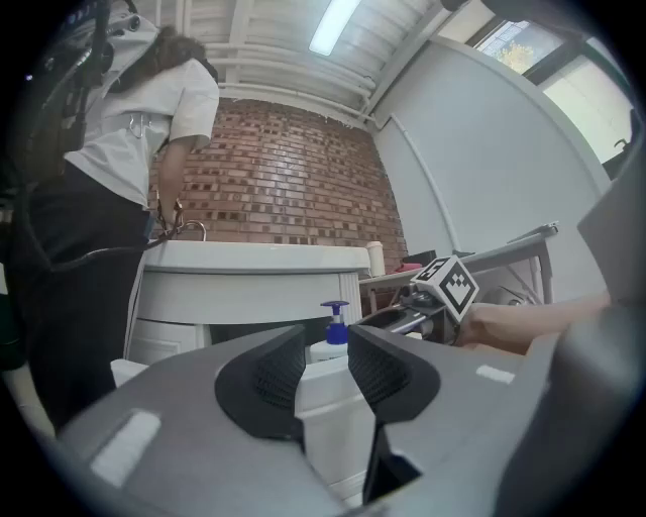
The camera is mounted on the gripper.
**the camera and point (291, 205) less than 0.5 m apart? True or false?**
False.

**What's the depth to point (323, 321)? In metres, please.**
About 0.350 m.

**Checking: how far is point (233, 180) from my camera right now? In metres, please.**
Depth: 0.753 m.

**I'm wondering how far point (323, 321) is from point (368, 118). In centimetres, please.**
Around 212.6 cm.

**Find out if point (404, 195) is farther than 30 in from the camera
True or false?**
True.

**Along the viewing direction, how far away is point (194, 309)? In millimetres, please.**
222 mm.

